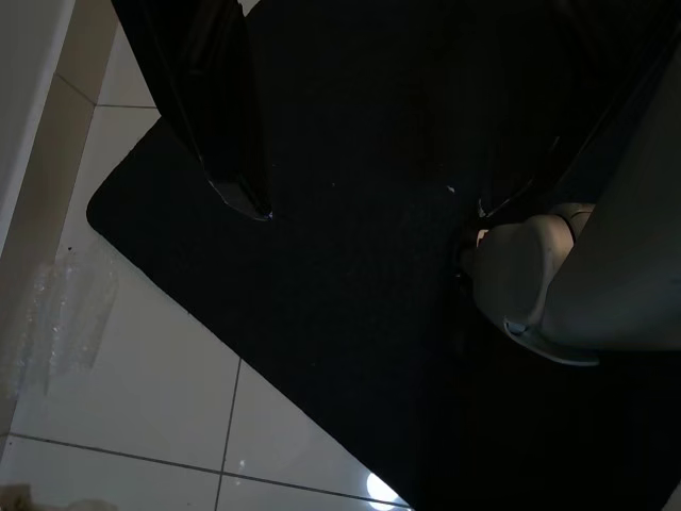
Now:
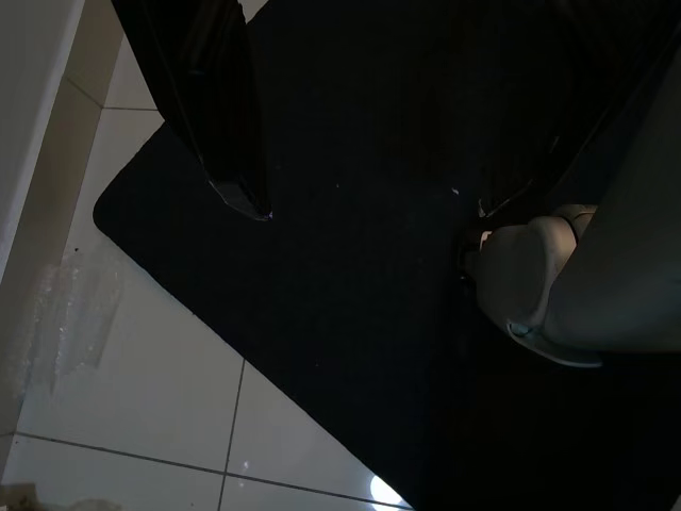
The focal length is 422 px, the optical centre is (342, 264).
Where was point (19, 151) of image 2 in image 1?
[11, 149]
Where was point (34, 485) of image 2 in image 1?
[29, 487]
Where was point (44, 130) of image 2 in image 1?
[36, 128]
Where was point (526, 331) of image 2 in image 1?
[522, 330]
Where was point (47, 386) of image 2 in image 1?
[41, 387]
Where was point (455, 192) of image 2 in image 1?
[452, 190]
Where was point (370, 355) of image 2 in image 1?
[367, 353]
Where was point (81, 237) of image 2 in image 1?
[74, 236]
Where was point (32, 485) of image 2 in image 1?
[27, 487]
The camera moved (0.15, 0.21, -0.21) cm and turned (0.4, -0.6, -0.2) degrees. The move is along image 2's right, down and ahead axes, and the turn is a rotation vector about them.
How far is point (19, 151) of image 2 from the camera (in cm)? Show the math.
Match in image 1: (11, 149)
Lens distortion: small
Corrected for the turn = (11, 149) rotated by (-0.4, 0.6, 0.2) degrees = (19, 152)
Shift in y = 152 - 151 = 1 px, too small to triangulate
Estimated depth ~ 63.3 cm
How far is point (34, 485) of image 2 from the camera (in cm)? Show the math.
Match in image 1: (29, 487)
Lens distortion: small
Corrected for the turn = (29, 487) rotated by (-0.4, 0.6, 0.2) degrees = (34, 488)
Shift in y = 488 - 485 = 3 px, too small to triangulate
Estimated depth ~ 65.4 cm
